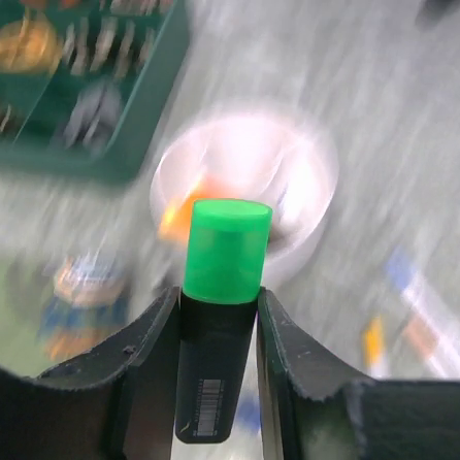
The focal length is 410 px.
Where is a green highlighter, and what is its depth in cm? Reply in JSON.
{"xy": [227, 253], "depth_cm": 12.5}
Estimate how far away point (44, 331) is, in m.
0.363
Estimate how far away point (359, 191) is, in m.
0.436
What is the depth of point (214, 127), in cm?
37.3
